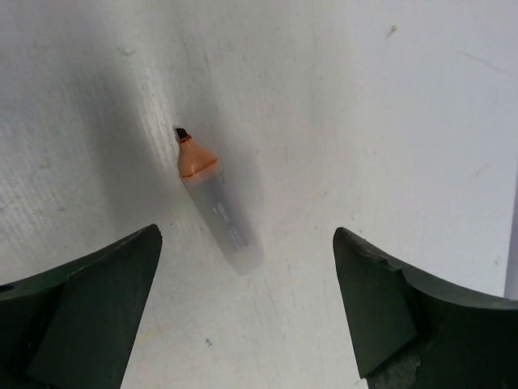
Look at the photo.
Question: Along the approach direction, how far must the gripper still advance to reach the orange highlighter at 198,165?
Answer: 0.046 m

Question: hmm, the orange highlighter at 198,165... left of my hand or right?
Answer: Left

